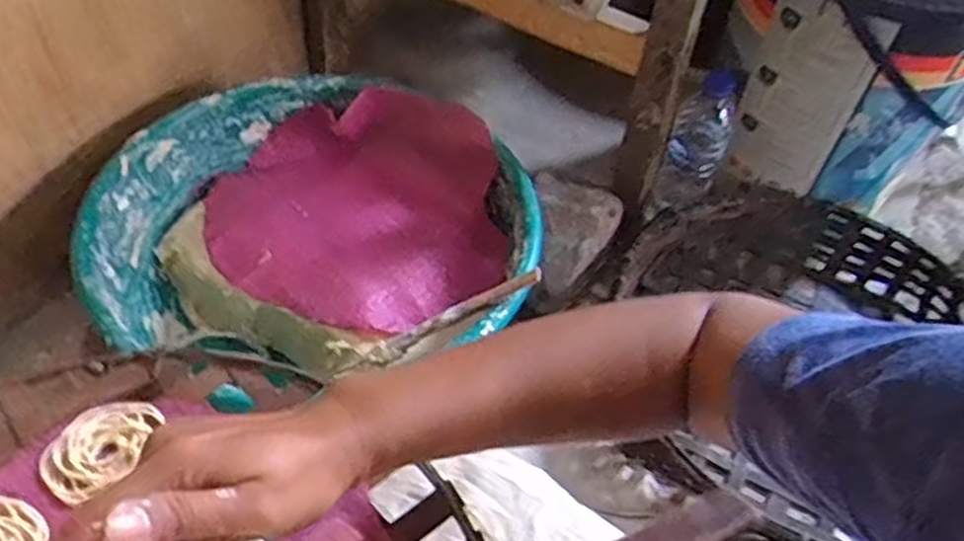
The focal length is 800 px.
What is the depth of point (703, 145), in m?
0.915
